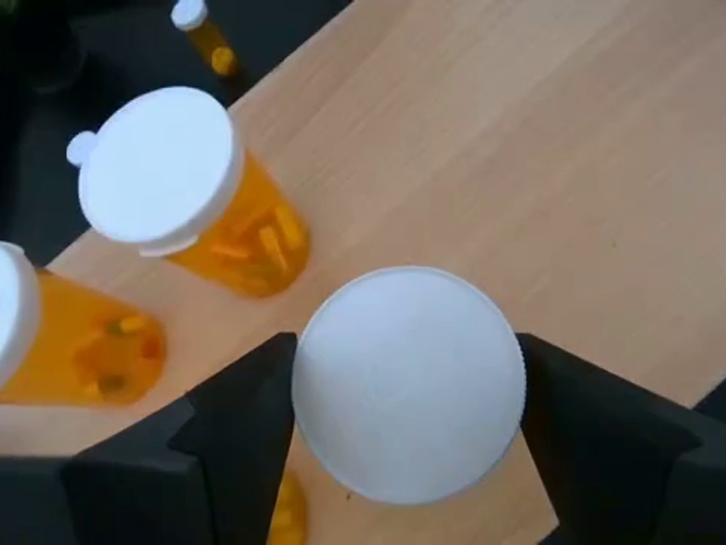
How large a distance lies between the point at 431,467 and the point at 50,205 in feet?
1.459

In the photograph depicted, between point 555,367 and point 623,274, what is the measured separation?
76 mm

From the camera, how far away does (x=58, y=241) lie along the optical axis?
401mm

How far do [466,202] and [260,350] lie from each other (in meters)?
0.098

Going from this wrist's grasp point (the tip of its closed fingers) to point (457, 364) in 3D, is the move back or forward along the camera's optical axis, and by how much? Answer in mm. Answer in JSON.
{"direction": "back", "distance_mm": 22}

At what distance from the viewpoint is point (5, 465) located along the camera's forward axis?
0.036 m

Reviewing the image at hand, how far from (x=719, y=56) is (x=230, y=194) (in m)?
0.164

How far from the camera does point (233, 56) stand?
0.408 metres

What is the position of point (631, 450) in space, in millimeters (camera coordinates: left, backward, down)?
(-37, -66, 24)

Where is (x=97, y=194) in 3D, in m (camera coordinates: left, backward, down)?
(0.066, -0.121, -0.019)

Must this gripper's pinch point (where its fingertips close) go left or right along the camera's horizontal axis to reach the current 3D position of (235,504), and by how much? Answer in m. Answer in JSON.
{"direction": "left", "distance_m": 0.028}

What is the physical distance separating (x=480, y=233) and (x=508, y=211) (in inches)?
0.48

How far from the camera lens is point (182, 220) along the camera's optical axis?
113 millimetres

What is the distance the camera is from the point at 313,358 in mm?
92

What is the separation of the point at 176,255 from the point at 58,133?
410 mm

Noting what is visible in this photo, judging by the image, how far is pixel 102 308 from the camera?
155mm

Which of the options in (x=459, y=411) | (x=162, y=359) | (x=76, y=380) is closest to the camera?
(x=459, y=411)

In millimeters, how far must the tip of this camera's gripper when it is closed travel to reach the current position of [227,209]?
58

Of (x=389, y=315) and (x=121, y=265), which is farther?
(x=121, y=265)

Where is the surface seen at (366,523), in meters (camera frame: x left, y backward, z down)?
(-0.001, -0.144, 0.074)

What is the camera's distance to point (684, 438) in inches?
2.43

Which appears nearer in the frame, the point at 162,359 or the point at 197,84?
the point at 162,359

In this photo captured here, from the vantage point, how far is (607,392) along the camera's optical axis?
76mm

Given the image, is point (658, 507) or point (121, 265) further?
point (121, 265)

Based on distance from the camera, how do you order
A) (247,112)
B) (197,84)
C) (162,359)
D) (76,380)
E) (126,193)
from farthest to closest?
(197,84), (247,112), (162,359), (76,380), (126,193)

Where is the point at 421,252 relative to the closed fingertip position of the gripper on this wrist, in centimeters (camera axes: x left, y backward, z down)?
(-1.0, -5.7, -2.7)

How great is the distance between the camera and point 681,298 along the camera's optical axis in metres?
0.141
